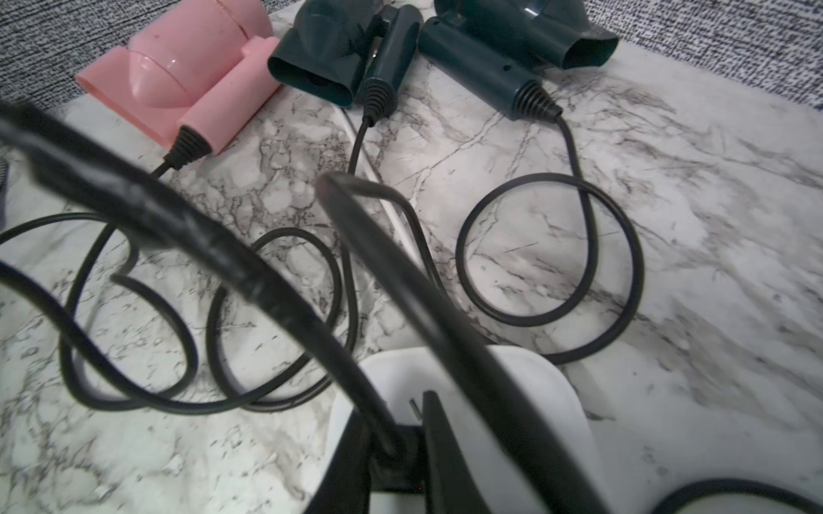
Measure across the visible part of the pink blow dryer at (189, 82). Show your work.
Actual size ≈ 15.7 cm
Endpoints: (132, 124), (270, 25)
Size in the image = √((270 − 132)² + (124 − 25)²) = 170 px
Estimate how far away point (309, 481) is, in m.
0.13
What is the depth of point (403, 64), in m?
0.26
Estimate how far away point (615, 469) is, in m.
0.12
